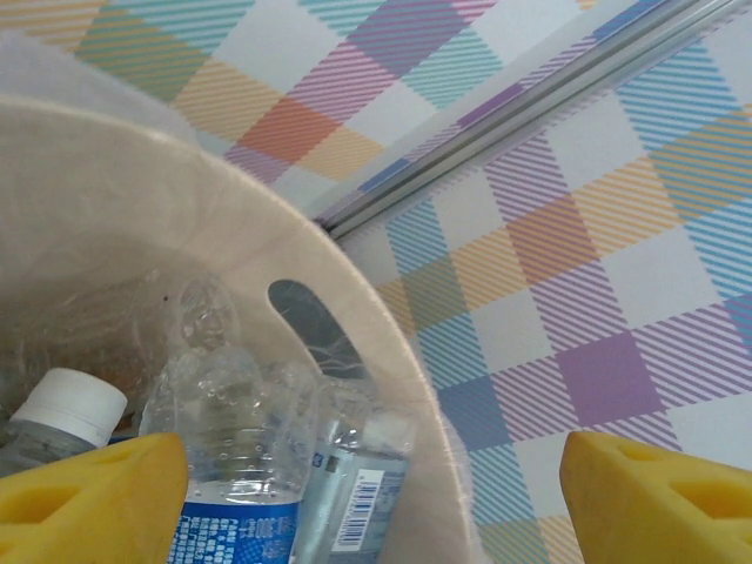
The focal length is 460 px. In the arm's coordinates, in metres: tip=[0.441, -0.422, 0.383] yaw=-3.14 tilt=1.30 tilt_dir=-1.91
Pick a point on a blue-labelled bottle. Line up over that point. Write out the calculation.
Blue-labelled bottle: pixel (229, 470)
Spot straight below the gripper: (191, 509)
Gap right in the picture ≈ 0.008 m
Gap up in the picture ≈ 0.011 m
Picture right, in the arm's axes = (cos(yaw), sin(yaw)) = (cos(-3.14), sin(-3.14)) = (-1.000, -0.002)
Picture up, in the arm's axes = (-sin(yaw), cos(yaw)) = (0.002, -1.000)
Move = gap right × picture right + gap up × picture up = 0.008 × (-1.000, -0.002) + 0.011 × (0.002, -1.000) = (-0.008, -0.011) m
New position = tip + move = (0.441, -0.422) + (-0.008, -0.011) = (0.433, -0.433) m
Distance to move = √((-0.008)² + (-0.011)²) = 0.014 m
Already lined up (within 0.02 m)? 0.014 < 0.02, so yes
